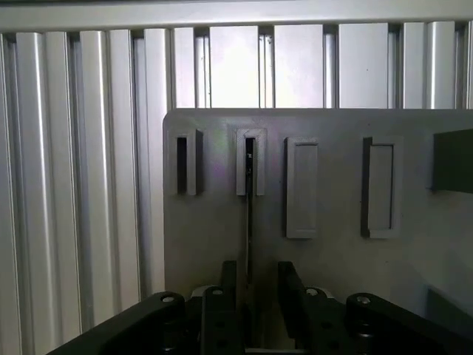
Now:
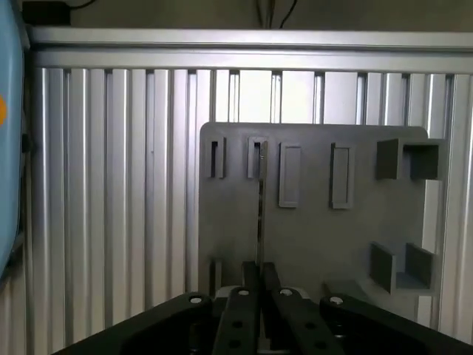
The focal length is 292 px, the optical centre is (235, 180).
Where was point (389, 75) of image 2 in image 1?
[435, 24]
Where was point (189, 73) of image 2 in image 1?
[135, 36]
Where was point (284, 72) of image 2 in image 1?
[278, 28]
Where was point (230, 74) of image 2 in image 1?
[196, 34]
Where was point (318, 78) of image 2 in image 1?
[328, 35]
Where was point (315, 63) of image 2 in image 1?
[325, 11]
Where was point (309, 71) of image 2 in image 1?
[315, 24]
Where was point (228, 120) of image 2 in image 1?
[197, 104]
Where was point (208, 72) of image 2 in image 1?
[162, 31]
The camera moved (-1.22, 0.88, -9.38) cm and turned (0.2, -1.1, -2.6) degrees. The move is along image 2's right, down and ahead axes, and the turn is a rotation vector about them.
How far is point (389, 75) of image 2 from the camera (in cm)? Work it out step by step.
Same point in image 1: (435, 24)
Lens distortion: small
Corrected for the turn = (435, 24) rotated by (-0.2, 1.1, 2.6) degrees = (450, 33)
Shift in x = 450 - 389 = 61 px
Pixels from centre = 450 - 235 = 215 px
Depth = (focal length * move right - pixels from centre * move ahead) / shift = (292 * (-1.22) - 215 * (-9.38)) / 61 = (-356.24 - (-2016.7)) / 61 = 1660.46 / 61 = 27.2 cm
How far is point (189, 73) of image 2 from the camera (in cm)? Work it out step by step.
Same point in image 1: (135, 36)
Lens distortion: small
Corrected for the turn = (135, 36) rotated by (-0.2, 1.1, 2.6) degrees = (148, 34)
Shift in x = 148 - 189 = -41 px
Pixels from centre = 148 - 235 = -87 px
Depth = (focal length * move right - pixels from centre * move ahead) / shift = (292 * (-1.22) - (-87) * (-9.38)) / (-41) = (-356.24 - 816.06) / (-41) = -1172.3 / (-41) = 28.6 cm
